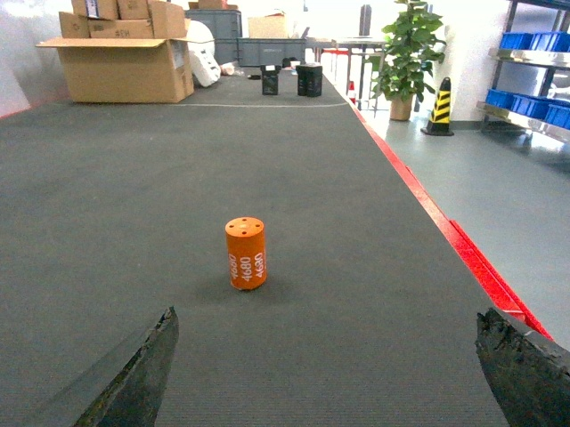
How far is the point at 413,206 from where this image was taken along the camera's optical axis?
25.17 inches

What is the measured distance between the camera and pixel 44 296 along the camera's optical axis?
41.8cm

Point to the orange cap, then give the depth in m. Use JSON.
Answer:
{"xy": [246, 253], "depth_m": 0.399}

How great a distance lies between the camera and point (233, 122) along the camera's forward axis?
3.929ft

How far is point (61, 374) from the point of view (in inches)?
12.80

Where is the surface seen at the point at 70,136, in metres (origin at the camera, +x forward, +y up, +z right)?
(1.047, 0.252, -0.648)

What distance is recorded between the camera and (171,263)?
1.562 ft

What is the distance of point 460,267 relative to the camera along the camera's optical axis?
471 millimetres

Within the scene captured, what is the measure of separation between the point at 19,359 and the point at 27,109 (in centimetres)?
144.0

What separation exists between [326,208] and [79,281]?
39.1cm

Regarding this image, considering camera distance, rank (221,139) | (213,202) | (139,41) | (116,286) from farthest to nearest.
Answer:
(139,41), (221,139), (213,202), (116,286)

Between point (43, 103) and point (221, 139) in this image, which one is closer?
point (221, 139)

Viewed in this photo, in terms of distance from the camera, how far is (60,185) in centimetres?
71.6

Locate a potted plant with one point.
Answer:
(405, 53)

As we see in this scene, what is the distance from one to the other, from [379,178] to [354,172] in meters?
0.061

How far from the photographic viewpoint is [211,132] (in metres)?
1.091

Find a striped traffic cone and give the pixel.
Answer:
(439, 107)

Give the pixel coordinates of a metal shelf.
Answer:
(527, 121)

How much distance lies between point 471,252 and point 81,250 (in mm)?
560

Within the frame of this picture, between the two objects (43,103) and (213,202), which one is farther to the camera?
(43,103)

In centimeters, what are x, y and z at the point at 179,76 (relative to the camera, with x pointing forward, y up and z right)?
(151.0, 62.2, -47.1)
